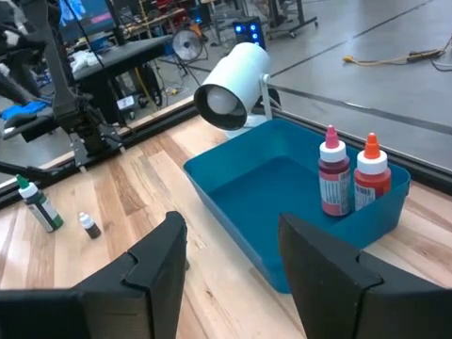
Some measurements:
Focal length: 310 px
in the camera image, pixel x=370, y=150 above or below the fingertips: Above
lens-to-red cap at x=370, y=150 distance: 311 millimetres
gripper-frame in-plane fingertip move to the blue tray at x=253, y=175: Right 75 millimetres; down 136 millimetres
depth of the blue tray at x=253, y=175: 526 millimetres
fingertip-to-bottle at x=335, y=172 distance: 282 millimetres
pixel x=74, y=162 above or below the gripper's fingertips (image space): Above
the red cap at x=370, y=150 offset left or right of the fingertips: Right 159 millimetres
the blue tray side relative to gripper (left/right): Right
